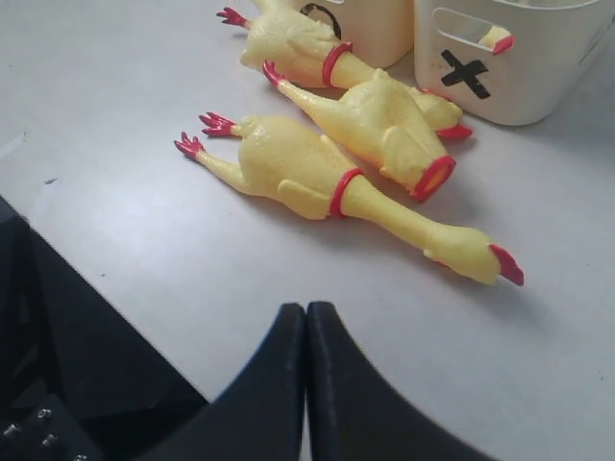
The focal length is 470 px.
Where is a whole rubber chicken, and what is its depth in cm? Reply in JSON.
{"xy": [377, 120], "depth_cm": 42.0}
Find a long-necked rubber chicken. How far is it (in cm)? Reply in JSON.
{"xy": [304, 47], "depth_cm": 51.0}
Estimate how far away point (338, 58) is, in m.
0.509
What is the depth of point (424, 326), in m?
0.382
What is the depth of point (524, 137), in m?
0.480
